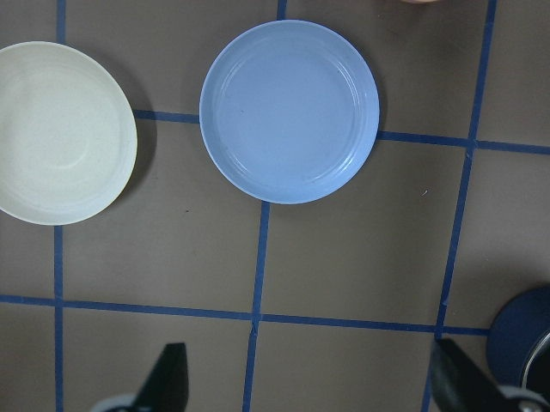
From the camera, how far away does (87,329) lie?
1.670 ft

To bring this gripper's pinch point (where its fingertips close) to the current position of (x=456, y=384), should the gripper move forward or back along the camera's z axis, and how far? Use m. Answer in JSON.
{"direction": "back", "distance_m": 0.035}

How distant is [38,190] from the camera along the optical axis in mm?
470

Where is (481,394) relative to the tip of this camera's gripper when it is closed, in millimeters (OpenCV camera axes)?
(46, -4, -48)

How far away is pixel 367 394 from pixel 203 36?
0.497 metres

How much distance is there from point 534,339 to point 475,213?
0.155m

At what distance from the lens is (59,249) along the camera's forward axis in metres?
0.491

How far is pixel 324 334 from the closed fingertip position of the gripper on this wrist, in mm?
377

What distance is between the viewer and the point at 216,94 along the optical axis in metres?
0.451

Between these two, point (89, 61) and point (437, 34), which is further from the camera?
point (437, 34)

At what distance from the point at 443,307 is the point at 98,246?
1.455 feet

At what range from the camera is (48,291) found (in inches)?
19.66

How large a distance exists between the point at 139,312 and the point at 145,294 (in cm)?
2.6

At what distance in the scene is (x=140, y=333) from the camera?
51.2 cm

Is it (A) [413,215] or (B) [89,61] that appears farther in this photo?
(A) [413,215]

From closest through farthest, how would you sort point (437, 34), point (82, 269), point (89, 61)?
1. point (89, 61)
2. point (437, 34)
3. point (82, 269)

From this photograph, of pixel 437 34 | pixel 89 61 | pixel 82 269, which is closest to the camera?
pixel 89 61

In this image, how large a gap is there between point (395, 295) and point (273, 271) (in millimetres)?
160

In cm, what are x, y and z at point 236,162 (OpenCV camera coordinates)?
(-4.7, -5.1, 46.9)

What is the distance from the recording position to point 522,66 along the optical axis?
0.467 metres

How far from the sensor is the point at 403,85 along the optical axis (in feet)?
1.536

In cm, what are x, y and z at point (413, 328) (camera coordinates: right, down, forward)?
(17.8, 15.9, 52.0)

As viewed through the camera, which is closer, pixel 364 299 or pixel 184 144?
pixel 184 144

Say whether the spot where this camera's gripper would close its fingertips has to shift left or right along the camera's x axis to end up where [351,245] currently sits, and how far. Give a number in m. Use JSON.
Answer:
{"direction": "right", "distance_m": 0.082}

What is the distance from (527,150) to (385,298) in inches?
9.86

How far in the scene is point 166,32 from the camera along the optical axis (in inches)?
17.77

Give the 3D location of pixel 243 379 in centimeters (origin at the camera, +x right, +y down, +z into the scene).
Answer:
(-4.4, 22.9, 52.6)
